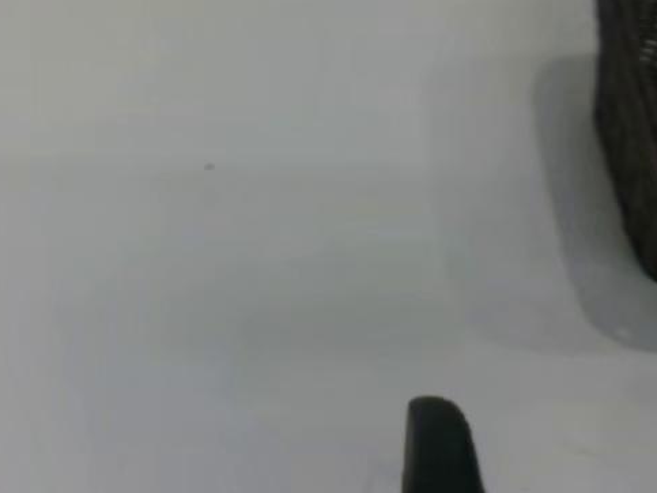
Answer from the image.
Prompt: Work out how far the point at (442,328) is from the camera's viewpoint. I need it in cm. Digits only.
Response: 45.5

Prompt: What is the distance between the camera and the point at (158,72) (cm)? Digits only.
Response: 53.6

Prompt: how far away is the point at (227,288) from the camera in this shot
I need it in cm. Digits only.
Response: 46.6

